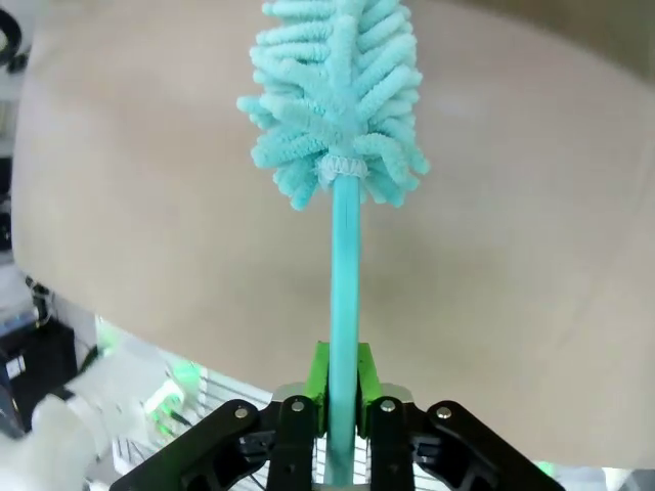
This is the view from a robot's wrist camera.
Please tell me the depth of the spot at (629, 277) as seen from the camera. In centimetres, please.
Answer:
23.8 centimetres
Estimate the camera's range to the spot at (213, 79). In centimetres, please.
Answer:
32.6 centimetres
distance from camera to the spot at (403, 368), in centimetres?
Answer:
32.8 centimetres
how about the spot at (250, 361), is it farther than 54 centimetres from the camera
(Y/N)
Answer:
N
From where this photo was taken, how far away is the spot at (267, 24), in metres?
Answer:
0.295 metres
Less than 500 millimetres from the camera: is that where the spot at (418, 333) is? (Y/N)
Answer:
Y
